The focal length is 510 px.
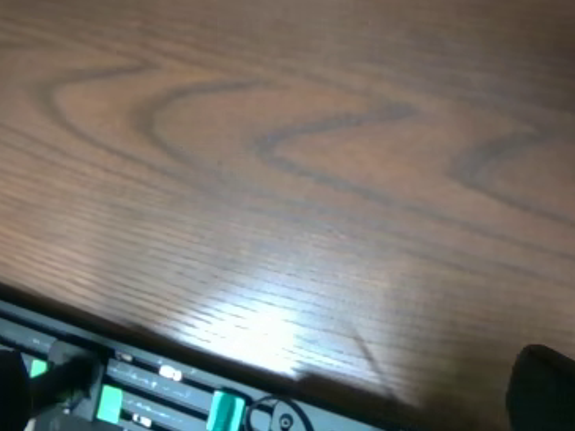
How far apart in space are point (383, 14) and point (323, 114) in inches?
3.11

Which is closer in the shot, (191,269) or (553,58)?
(553,58)

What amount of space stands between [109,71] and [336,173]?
7.75 inches

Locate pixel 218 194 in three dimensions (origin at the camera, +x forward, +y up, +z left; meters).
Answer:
(0.373, 0.016, 0.051)

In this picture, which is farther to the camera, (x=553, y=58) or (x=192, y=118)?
(x=192, y=118)

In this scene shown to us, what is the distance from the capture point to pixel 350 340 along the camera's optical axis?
35.4 centimetres

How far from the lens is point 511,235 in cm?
33.3

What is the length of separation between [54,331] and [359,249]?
0.24m

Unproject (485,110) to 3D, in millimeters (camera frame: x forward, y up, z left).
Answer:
(336, 68, -129)

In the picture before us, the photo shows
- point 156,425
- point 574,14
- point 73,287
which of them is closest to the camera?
point 574,14

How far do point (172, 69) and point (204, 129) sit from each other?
54 mm

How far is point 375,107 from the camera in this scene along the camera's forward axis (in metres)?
0.35

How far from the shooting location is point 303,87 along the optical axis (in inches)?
14.21

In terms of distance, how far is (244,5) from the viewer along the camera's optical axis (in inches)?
14.57

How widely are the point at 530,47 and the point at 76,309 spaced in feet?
1.23

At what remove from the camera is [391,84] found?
0.35 m

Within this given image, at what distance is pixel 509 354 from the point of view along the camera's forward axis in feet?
1.09

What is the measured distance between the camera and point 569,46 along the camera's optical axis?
0.33 metres

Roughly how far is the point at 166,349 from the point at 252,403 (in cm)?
8.1

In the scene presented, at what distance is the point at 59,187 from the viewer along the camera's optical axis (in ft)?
1.32

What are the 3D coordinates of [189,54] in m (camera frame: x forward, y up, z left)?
(0.379, 0.122, 0.074)

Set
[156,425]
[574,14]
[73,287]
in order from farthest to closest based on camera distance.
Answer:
[73,287], [156,425], [574,14]

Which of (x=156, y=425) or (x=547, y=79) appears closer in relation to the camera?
(x=547, y=79)
